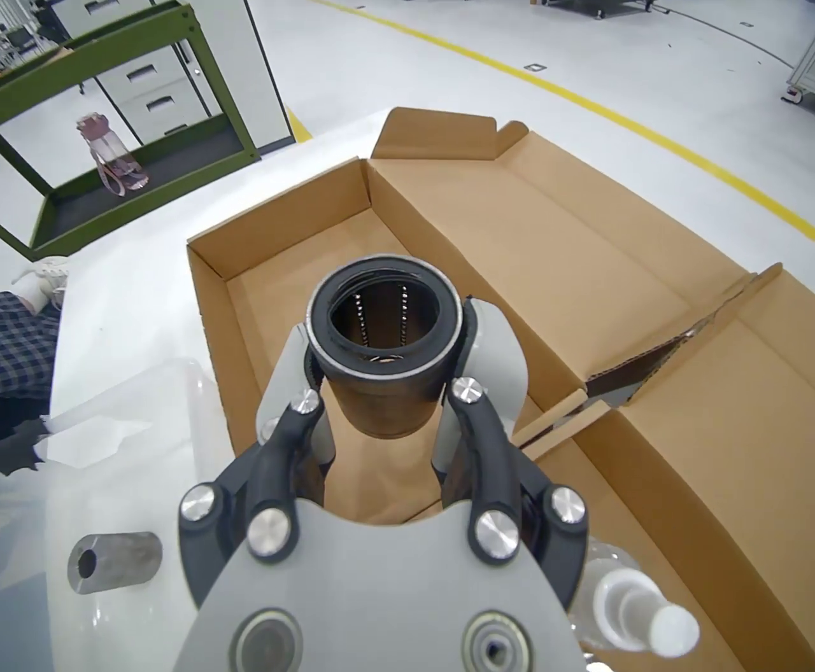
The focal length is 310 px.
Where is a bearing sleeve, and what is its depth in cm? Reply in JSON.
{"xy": [382, 381], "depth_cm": 9.4}
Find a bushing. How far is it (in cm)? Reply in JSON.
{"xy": [116, 562], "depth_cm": 19.1}
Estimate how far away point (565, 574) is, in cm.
5.7
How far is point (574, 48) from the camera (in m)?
2.065
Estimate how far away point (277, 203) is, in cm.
33.0
